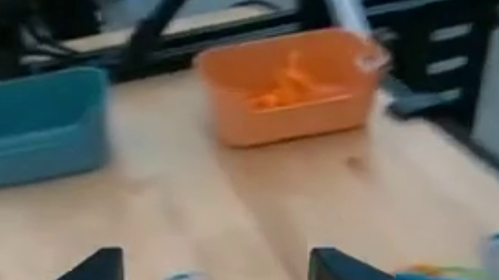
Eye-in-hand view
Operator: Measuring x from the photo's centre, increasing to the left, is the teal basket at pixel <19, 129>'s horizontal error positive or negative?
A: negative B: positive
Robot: B
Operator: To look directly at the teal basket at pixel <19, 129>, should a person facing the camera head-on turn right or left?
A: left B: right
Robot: B
